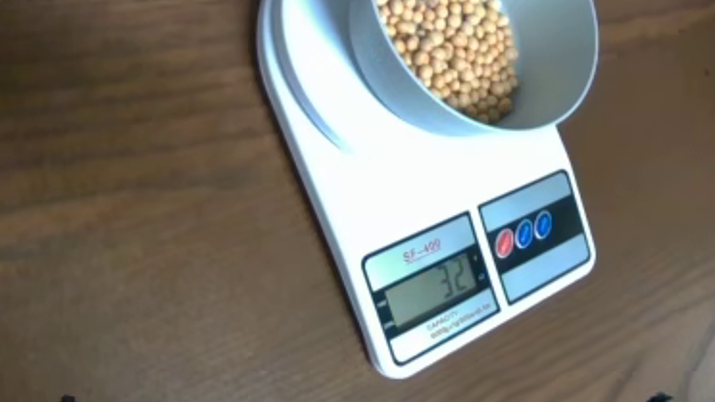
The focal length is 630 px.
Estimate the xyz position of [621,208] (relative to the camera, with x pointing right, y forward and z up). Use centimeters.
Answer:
(17.1, 39.8, -0.5)

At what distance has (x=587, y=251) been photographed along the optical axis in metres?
0.355

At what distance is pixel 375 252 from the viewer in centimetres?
29.4

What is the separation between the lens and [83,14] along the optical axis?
284 mm

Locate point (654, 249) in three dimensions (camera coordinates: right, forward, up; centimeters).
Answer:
(19.6, 40.4, -3.2)

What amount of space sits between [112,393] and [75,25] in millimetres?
160

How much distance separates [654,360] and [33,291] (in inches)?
13.75

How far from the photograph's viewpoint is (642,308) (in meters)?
0.388

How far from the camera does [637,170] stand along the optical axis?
1.349 ft

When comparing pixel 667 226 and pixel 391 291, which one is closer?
pixel 391 291

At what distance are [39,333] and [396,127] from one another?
0.175 metres

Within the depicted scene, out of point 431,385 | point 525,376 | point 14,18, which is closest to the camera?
point 14,18

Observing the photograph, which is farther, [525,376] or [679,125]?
[679,125]

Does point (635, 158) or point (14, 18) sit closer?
point (14, 18)

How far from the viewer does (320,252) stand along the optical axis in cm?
30.5

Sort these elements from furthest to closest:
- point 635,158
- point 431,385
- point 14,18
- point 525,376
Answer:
point 635,158
point 525,376
point 431,385
point 14,18

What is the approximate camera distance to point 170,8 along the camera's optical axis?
0.301 metres

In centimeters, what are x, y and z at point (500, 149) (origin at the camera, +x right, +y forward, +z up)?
(7.7, 33.4, 2.8)

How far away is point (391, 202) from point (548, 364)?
139 mm

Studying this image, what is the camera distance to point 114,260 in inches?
10.51

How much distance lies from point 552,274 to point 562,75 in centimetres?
11.0

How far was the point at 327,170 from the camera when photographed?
0.292 metres

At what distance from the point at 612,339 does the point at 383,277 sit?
0.557 feet
